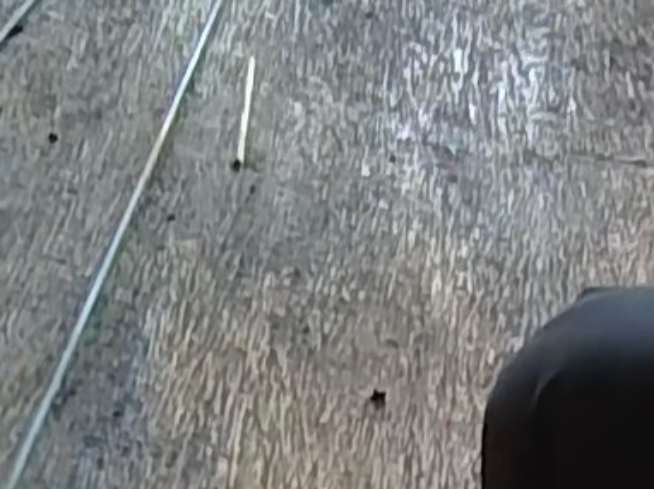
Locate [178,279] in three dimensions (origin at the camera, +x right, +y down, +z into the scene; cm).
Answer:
(-15.5, 3.7, 109.0)

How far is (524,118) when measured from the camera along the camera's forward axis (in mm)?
1324

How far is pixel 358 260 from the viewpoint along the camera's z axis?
3.629 ft

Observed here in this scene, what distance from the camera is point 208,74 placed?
1402mm

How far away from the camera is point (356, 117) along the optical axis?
1320 millimetres

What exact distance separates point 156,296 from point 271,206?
189mm

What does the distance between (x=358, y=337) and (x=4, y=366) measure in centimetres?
34.4

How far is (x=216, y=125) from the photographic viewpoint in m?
1.305

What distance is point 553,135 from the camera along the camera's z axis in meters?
1.295

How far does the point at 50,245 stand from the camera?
1137 mm

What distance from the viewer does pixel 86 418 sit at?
95.4 centimetres

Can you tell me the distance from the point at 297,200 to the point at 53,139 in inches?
13.04

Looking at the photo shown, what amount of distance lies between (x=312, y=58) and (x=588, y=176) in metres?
0.426

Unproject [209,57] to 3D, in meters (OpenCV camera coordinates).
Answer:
(-0.161, -0.257, 1.432)

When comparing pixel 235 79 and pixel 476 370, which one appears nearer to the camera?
pixel 476 370

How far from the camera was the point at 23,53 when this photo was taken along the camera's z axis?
143.0 cm

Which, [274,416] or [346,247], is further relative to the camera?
[346,247]

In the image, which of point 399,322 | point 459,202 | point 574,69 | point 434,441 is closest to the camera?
point 434,441

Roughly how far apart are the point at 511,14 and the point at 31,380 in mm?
916

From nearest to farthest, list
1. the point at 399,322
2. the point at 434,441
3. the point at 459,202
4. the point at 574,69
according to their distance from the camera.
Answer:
the point at 434,441 → the point at 399,322 → the point at 459,202 → the point at 574,69

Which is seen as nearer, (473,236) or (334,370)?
(334,370)

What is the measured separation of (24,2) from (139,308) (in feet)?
2.296

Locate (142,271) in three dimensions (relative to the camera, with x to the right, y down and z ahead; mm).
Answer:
(-195, 29, 1103)
